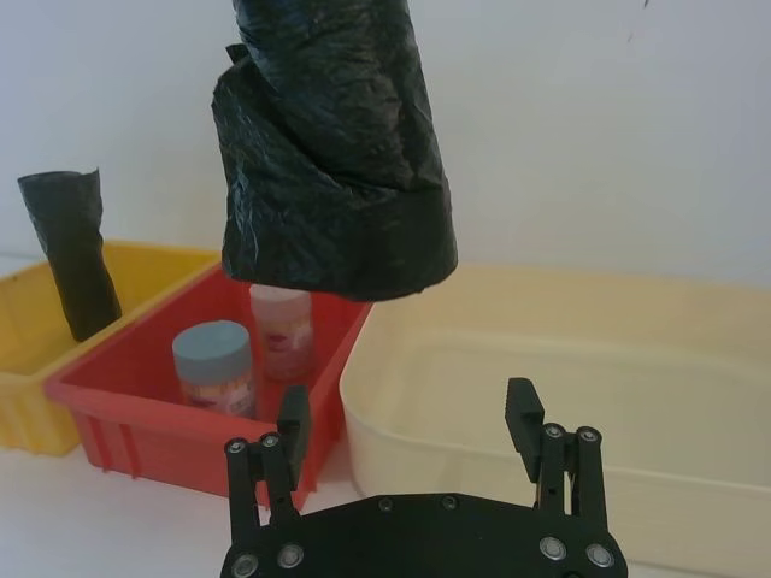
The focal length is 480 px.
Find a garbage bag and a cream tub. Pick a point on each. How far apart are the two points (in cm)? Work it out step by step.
Garbage bag: at (339, 158), depth ≈ 11.6 cm
Cream tub: at (578, 399), depth ≈ 39.9 cm
Gap in the image plane ≈ 21.4 cm
Depth gap = 39.9 - 11.6 = 28.3 cm
Straight-line distance = sqrt(gap in the image plane^2 + depth gap^2) = sqrt(21.4^2 + 28.3^2) = 35.5 cm
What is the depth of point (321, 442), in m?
0.308
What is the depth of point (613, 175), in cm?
46.4
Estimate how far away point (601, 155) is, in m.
0.459
